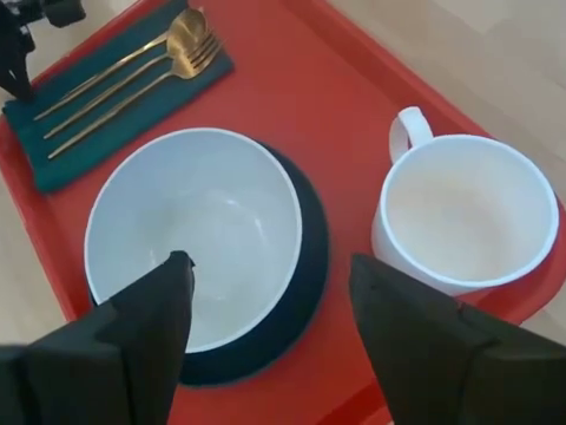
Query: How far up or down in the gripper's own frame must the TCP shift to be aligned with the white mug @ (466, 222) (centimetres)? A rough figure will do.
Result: down by 3
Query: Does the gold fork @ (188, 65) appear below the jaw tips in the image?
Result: no
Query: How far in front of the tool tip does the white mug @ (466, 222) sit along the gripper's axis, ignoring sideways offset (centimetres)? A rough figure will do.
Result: 12
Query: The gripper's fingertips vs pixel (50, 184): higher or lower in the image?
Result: lower
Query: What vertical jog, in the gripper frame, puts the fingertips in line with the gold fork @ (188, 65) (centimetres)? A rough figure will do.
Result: up by 6
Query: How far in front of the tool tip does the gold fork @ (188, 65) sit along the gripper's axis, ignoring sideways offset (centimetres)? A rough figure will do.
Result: 32
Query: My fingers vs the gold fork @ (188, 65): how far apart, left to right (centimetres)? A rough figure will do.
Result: left by 6
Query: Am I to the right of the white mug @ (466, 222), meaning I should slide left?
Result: no
